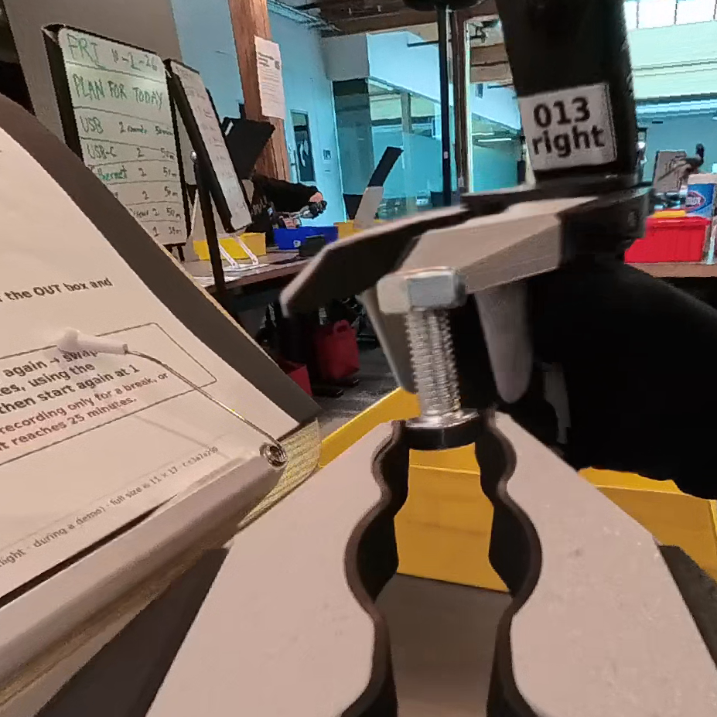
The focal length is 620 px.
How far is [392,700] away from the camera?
3.04 inches

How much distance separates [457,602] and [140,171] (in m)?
1.095

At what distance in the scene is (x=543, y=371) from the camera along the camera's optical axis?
0.770 feet

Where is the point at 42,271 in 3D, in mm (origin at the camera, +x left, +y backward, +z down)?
(128, -297, -30)

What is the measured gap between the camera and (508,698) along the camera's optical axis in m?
0.063

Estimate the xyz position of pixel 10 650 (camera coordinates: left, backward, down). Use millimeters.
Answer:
(88, -163, 77)

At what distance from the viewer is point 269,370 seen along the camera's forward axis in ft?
1.103

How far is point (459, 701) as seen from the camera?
330mm

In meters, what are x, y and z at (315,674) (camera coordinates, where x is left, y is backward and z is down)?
(0.005, -0.069, 0.038)

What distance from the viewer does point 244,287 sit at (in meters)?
2.729

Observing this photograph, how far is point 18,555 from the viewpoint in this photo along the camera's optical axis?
0.195 metres

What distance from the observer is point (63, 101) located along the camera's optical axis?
3.801ft

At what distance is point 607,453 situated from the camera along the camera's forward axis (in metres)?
0.263
